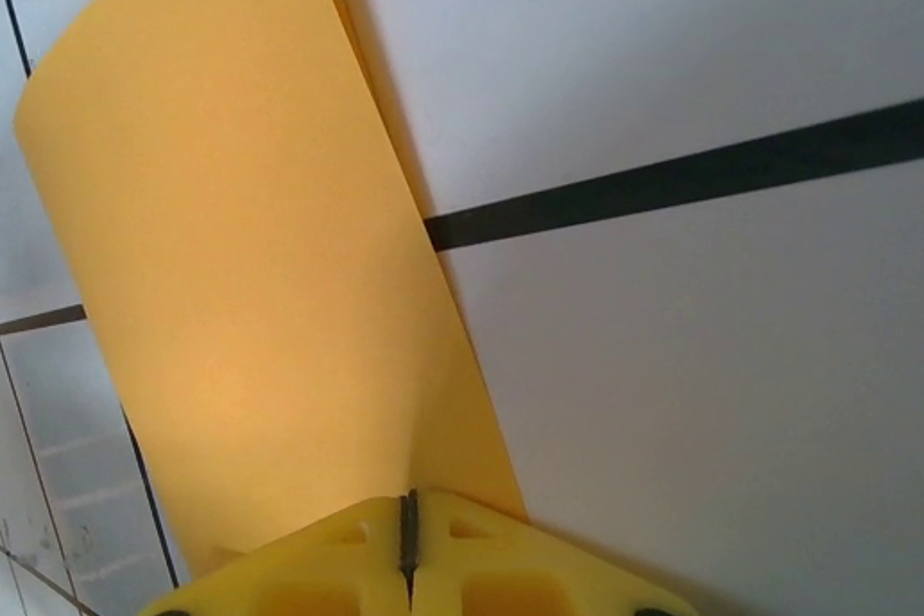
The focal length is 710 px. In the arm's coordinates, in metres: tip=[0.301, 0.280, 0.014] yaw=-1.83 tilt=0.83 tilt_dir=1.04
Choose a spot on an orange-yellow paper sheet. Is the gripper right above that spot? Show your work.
Orange-yellow paper sheet: pixel (274, 316)
Where the gripper would land: (427, 525)
Offset right in the picture ≈ -0.029 m
Offset up in the picture ≈ 0.024 m
Picture right, in the arm's axes = (cos(yaw), sin(yaw)) = (cos(-1.83), sin(-1.83)) = (-0.256, -0.967)
Picture up, in the arm's axes = (-sin(yaw), cos(yaw)) = (0.967, -0.256)
Move = offset right × picture right + offset up × picture up = -0.029 × (-0.256, -0.967) + 0.024 × (0.967, -0.256) = (0.031, 0.022) m
New position = tip + move = (0.301, 0.280) + (0.031, 0.022) = (0.332, 0.302) m
Distance to move = √(0.031² + 0.022²) = 0.038 m
Lined up (within 0.02 m)? 0.038 ≥ 0.02, so no
